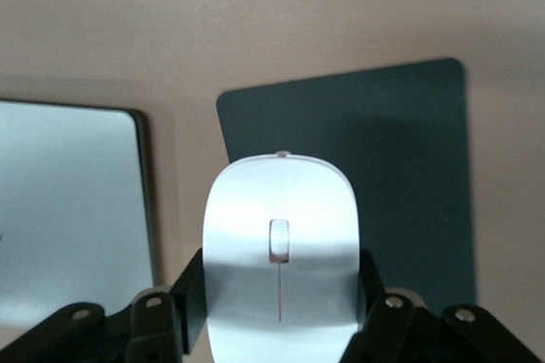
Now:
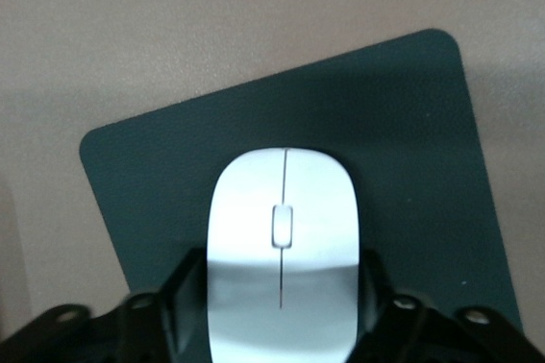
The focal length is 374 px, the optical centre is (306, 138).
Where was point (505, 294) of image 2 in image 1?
[468, 228]
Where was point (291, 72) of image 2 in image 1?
[354, 73]
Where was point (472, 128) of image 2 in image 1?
[465, 123]
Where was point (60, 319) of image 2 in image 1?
on the gripper
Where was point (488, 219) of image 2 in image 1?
[466, 181]
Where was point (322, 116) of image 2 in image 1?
[370, 103]
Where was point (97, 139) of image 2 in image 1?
[227, 99]
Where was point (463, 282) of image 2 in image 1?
[443, 217]
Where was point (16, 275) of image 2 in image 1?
[170, 172]
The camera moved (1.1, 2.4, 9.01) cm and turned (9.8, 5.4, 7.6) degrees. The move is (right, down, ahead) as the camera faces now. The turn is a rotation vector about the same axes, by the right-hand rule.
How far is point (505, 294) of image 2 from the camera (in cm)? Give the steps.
Same point in image 1: (468, 228)
Lens distortion: small
Corrected for the turn = (468, 228) rotated by (-9.8, -5.4, -7.6) degrees = (450, 273)
Shift in x = 450 - 505 = -55 px
Pixels from centre = 450 - 306 = 144 px
Depth = (focal length * move right - pixels from centre * move ahead) / shift = (374 * 1.1 - 144 * 9.01) / (-55) = (411.4 - 1297.44) / (-55) = -886.04 / (-55) = 16.1 cm
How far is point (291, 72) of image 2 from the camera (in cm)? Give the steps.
Same point in image 1: (354, 73)
Lens distortion: small
Corrected for the turn = (354, 73) rotated by (-9.8, -5.4, -7.6) degrees = (313, 134)
Shift in y = 134 - 72 = 62 px
Pixels from centre = 134 - 138 = -4 px
Depth = (focal length * move down - pixels from centre * move ahead) / shift = (374 * 2.4 - (-4) * 9.01) / 62 = (897.6 - (-36.04)) / 62 = 933.64 / 62 = 15.1 cm
